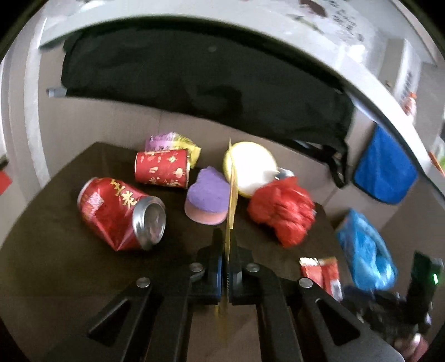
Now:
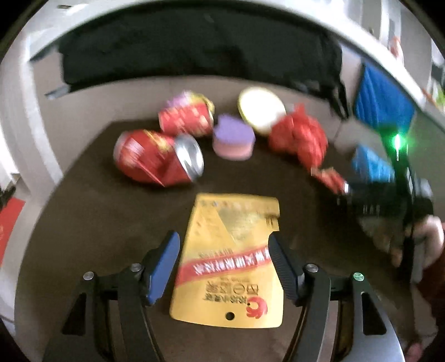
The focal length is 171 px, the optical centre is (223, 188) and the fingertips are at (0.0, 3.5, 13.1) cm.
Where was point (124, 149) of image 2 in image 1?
[84, 198]
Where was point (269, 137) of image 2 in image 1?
[250, 201]
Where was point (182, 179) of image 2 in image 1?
[134, 247]
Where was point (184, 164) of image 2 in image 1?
[138, 231]
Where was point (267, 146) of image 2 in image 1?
[246, 211]
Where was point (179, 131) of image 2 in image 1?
[151, 180]
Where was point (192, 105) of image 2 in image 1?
[171, 151]
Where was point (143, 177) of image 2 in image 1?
[98, 233]
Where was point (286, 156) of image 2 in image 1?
[264, 228]
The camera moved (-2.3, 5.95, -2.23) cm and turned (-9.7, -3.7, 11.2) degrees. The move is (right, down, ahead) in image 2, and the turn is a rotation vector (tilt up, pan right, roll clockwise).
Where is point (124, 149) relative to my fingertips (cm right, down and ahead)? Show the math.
Same point in image 1: (84, 198)
Lens distortion: too large to triangulate
Depth ≈ 17.6 cm
Right of the camera ≈ -11.8 cm
Down from the camera ≈ -4.6 cm
From the fingertips = (right, down, depth) − fingertips = (-11.8, -4.6, 17.6) − (0.0, 3.5, 13.1) = (-11.8, -8.1, 4.5) cm
Would closing now pinch that exact spot? no
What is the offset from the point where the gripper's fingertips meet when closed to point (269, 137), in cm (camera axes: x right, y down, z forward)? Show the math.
Same point in image 1: (250, 201)
Lens distortion: too large to triangulate
Depth ≈ 29.3 cm
Right of the camera ≈ 8.4 cm
Down from the camera ≈ -9.2 cm
From the fingertips = (right, down, depth) − fingertips = (8.4, -9.2, 29.3) − (0.0, 3.5, 13.1) = (8.4, -12.7, 16.2) cm
Would closing now pinch that exact spot? no
